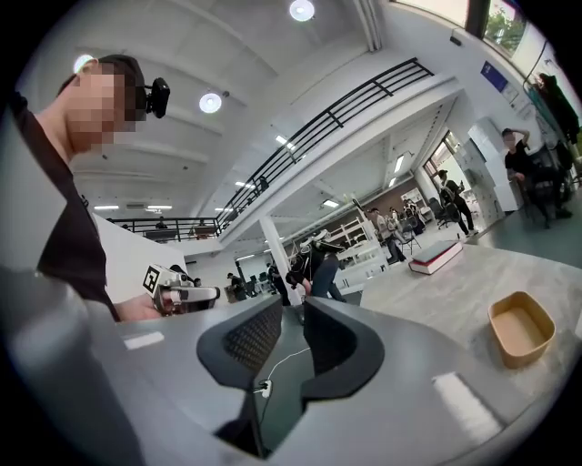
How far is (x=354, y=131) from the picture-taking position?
1994 millimetres

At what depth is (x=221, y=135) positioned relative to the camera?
4201 millimetres

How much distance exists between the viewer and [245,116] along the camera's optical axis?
3617mm

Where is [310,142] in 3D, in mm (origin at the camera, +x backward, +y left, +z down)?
(-2886, -388, -2004)

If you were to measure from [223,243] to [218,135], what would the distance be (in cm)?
401.6

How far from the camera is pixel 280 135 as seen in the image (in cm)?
479.4

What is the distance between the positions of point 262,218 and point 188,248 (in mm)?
2464

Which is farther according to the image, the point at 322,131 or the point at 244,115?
the point at 244,115

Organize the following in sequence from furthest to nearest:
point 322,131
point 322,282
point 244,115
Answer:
point 244,115 → point 322,131 → point 322,282

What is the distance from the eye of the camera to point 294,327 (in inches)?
75.94

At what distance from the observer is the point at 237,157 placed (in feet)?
13.132

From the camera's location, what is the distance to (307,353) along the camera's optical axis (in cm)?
120.8

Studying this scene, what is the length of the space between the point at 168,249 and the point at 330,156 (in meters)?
3.607

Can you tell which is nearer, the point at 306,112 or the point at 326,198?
the point at 306,112

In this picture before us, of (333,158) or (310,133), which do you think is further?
(310,133)

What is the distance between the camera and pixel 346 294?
2.457 meters

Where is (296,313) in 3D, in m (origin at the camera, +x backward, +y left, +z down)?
(-2.002, -0.047, 1.393)

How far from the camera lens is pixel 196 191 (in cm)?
556.6

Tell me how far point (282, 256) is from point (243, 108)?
4.983m

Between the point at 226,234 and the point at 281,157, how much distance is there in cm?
275.1

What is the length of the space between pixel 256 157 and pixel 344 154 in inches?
175.75

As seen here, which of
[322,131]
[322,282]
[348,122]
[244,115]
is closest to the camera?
[322,282]

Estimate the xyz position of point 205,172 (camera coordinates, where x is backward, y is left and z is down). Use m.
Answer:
(-4.988, 3.747, -2.356)
